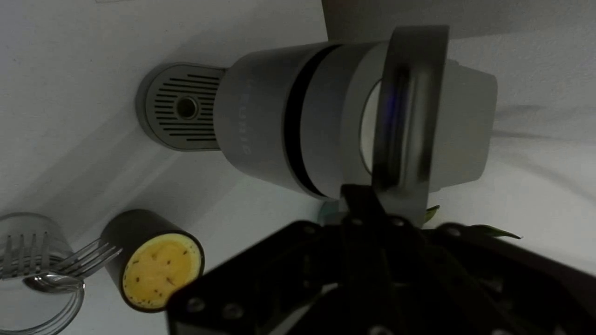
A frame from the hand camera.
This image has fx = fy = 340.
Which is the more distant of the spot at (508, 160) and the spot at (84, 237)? spot at (508, 160)
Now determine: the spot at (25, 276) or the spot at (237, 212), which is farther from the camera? spot at (237, 212)
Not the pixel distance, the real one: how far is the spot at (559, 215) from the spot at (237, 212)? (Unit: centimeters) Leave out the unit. 59.1
